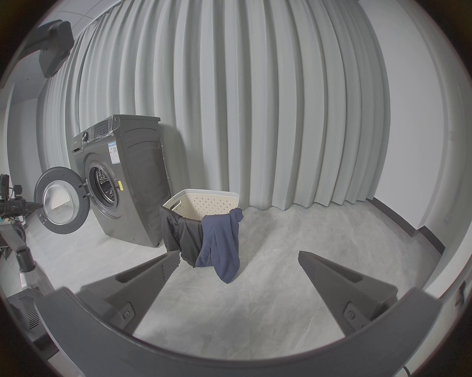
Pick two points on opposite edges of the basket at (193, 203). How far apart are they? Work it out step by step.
Physical span: about 40.7 cm
Opposite edges: (165, 202), (236, 207)
Span in the image = sqrt((236 - 165)^2 + (207 - 202)^2) = 71 px
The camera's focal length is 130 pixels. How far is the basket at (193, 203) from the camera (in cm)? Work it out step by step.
Distance = focal length * physical span / span in the image = 130 * 40.7 / 71 = 74.5 cm
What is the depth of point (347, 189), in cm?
102.9
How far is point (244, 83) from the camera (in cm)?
74.8
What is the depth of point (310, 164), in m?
0.981
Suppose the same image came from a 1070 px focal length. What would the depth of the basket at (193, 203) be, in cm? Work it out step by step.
Distance = focal length * physical span / span in the image = 1070 * 40.7 / 71 = 613.4 cm
